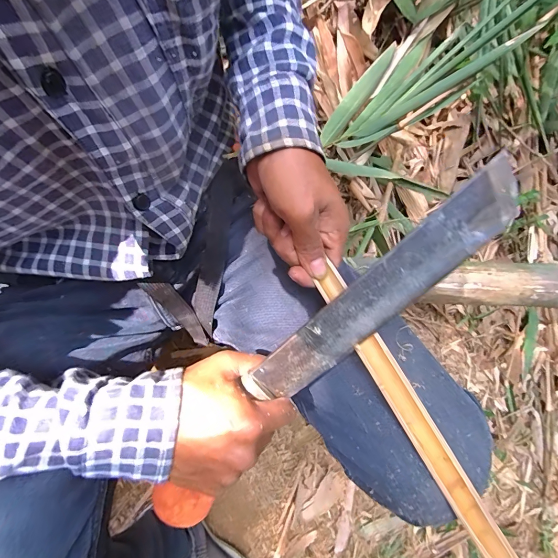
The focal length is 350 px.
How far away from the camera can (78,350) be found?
1.126 feet

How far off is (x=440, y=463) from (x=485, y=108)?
2.860 feet

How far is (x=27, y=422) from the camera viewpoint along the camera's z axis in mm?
233

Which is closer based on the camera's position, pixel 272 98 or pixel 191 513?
pixel 272 98

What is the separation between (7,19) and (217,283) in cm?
24.8

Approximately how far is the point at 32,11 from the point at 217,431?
26.0 centimetres

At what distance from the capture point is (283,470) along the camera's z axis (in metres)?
0.748

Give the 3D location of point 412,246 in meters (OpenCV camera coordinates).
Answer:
(0.099, -0.024, 0.260)

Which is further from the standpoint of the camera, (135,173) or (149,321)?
(149,321)

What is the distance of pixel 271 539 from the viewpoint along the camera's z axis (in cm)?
71.1

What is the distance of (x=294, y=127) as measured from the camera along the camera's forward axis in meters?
0.244

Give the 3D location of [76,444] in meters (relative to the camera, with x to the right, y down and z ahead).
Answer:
(-0.135, 0.111, 0.236)

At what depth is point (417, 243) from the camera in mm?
260

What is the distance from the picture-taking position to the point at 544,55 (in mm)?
908

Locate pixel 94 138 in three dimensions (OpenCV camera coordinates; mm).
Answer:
(-119, -91, 227)

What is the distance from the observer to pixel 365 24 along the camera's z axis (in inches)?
24.82

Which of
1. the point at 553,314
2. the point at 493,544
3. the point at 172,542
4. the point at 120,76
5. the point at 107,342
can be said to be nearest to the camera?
the point at 120,76

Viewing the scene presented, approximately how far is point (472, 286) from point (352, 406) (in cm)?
36.8

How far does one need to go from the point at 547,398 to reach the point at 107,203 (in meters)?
1.592

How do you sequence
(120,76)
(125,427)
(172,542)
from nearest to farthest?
1. (120,76)
2. (125,427)
3. (172,542)

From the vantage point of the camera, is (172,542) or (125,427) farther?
(172,542)

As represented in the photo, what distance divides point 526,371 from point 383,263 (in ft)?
4.159

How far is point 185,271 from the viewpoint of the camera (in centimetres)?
35.3
